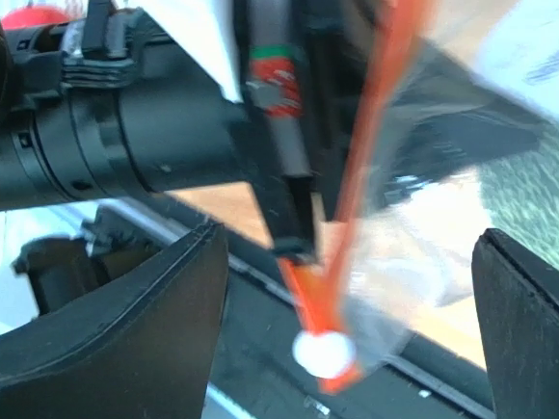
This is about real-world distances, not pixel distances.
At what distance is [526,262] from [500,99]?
0.384 ft

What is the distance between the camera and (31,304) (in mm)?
513

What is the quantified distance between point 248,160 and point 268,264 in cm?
37.9

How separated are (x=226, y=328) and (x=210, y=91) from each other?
43.4 centimetres

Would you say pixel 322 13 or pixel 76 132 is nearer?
pixel 322 13

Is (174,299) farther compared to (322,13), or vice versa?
(322,13)

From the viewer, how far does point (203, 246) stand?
133mm

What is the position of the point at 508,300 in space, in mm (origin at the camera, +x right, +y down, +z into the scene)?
(42, 16, 110)

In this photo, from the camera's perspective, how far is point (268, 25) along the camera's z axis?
0.14 meters

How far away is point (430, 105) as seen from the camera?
0.19m

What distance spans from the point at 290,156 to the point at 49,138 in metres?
0.07

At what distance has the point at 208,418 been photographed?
62.0cm

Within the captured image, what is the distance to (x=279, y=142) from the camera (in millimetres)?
165

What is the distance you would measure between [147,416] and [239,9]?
0.09 metres

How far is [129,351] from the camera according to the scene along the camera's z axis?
8.9cm

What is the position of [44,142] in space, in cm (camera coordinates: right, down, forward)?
(-6.6, -2.0, 18.3)

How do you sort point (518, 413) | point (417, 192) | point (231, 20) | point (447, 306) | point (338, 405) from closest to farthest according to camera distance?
point (518, 413)
point (231, 20)
point (417, 192)
point (447, 306)
point (338, 405)

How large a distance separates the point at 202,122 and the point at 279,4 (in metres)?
0.04

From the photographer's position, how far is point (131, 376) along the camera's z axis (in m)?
0.09

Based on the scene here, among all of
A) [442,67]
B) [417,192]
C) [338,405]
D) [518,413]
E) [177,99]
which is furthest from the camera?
[338,405]

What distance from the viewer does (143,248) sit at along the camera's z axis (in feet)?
2.07

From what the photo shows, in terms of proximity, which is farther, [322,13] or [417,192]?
[417,192]

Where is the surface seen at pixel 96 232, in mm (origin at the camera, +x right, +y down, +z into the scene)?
(-188, 23, 677)
